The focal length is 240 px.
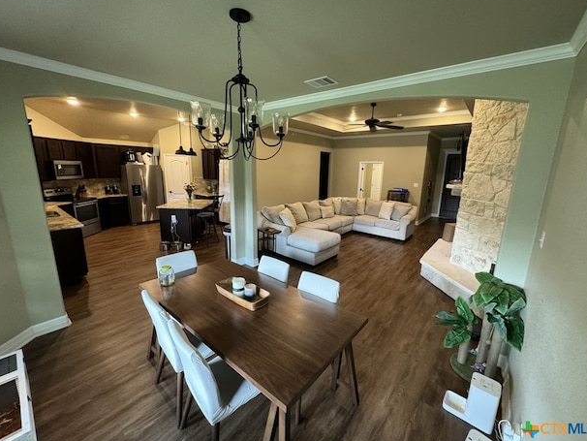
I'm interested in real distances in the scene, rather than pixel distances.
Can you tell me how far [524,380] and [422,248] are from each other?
13.6ft

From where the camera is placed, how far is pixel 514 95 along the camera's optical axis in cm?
197

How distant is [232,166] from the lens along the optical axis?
398cm

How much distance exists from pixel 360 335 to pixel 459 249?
2.17 metres

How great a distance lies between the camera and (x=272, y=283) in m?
2.11

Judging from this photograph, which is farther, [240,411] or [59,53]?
[59,53]

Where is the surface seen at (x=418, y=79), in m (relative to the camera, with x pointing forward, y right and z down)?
(2.44, 1.28, -1.43)

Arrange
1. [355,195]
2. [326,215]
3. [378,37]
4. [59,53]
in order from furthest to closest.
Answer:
[355,195]
[326,215]
[59,53]
[378,37]

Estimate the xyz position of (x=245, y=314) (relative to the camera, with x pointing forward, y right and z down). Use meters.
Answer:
(1.69, -0.33, 0.64)

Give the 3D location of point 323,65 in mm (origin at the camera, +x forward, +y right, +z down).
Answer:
(2295, 282, -1471)

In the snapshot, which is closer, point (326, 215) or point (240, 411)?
point (240, 411)

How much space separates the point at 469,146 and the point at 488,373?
2922 mm

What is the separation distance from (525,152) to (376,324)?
2150 millimetres

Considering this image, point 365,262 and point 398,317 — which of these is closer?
point 398,317

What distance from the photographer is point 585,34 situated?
1.49m

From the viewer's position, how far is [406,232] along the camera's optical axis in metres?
5.93

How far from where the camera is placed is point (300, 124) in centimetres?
640

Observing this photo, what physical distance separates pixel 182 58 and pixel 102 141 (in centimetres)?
627

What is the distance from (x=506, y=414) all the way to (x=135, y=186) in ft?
26.8

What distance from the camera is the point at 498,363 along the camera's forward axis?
7.31ft

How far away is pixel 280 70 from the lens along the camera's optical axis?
2.46m

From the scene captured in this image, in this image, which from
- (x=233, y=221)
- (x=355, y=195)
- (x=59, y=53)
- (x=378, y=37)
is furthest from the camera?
(x=355, y=195)

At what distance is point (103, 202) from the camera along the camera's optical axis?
6.56 metres
